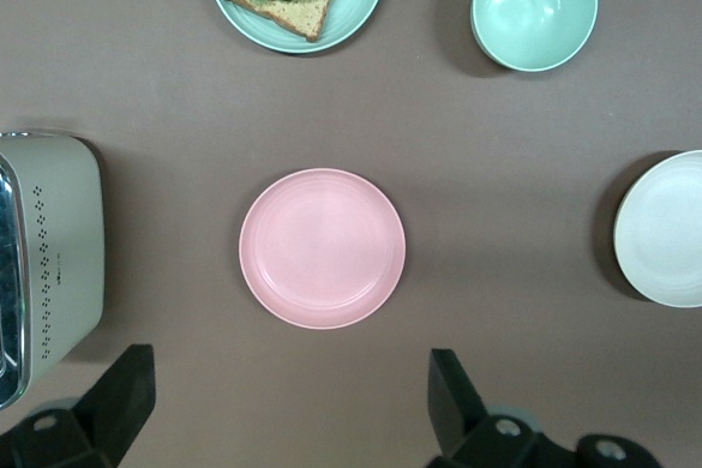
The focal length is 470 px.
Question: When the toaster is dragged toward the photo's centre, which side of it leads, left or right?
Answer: Right

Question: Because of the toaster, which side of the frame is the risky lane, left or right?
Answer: Left

